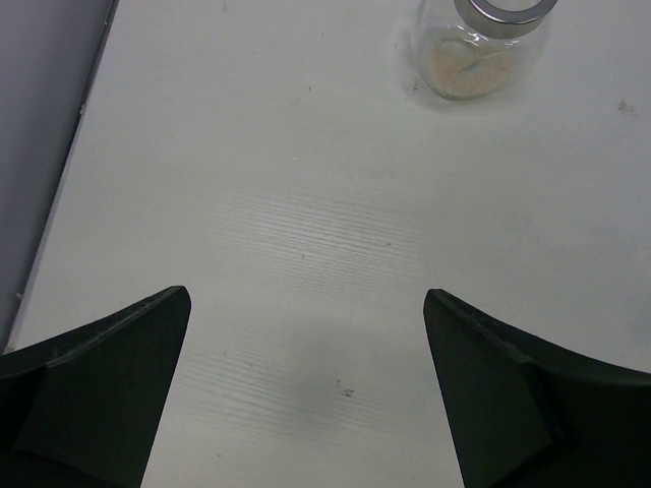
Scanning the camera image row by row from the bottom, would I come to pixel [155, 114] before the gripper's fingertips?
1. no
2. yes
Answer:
1
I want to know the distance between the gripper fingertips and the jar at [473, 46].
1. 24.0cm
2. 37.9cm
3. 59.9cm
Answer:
1
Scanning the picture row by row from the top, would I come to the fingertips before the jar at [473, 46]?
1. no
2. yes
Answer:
1
